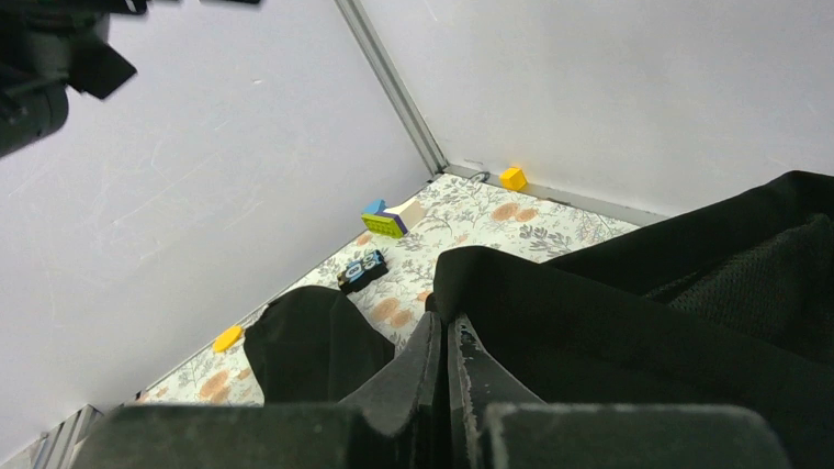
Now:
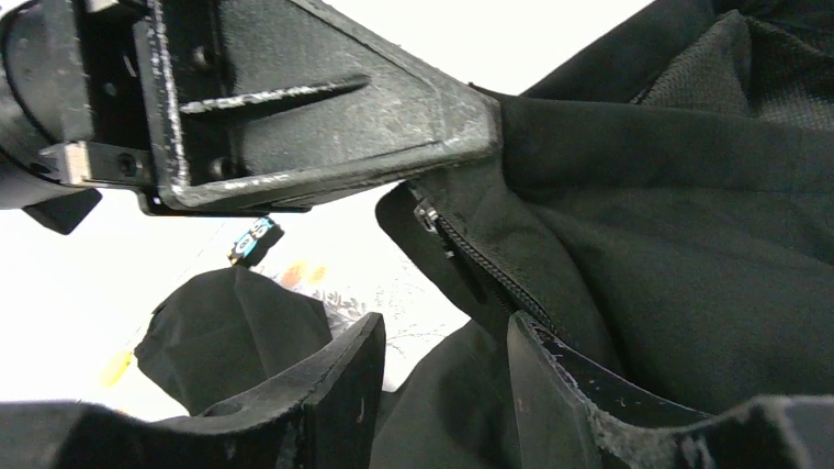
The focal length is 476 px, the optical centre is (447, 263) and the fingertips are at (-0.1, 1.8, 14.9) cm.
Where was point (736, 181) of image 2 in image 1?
[716, 386]
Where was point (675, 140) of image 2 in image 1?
[653, 333]
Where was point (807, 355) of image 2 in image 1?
out of view
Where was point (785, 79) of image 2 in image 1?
out of view
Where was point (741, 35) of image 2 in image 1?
[817, 243]
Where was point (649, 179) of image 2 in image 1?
[626, 359]
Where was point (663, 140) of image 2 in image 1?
[642, 329]
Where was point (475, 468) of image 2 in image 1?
out of view
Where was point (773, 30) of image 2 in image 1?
out of view
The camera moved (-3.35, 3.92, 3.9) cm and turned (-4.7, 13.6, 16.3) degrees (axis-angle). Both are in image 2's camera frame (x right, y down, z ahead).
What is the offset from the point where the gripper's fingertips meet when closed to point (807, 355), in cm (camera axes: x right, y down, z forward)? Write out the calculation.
Match in image 1: out of view, so can't triangulate
Estimated depth ≈ 13.2 cm
Right of the camera = (x - centre x) * depth / focal length = (807 - 447) * 13.2 / 476 = 10.0 cm
Down from the camera = (y - centre y) * depth / focal length = (355 - 263) * 13.2 / 476 = 2.6 cm
Offset = (right, down, depth) - fingertips = (10.0, 2.6, 13.2) - (-0.1, 1.8, 14.9) = (10.1, 0.8, -1.7) cm
Between the fingers? no
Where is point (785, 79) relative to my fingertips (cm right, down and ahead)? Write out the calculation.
Match in image 1: out of view, so can't triangulate
Estimated depth ≈ 27.4 cm
Right of the camera ≈ 19.7 cm
Down from the camera ≈ -10.7 cm
Offset = (right, down, depth) - fingertips = (19.7, -10.7, 27.4) - (-0.1, 1.8, 14.9) = (19.8, -12.5, 12.5) cm
Between the fingers? no
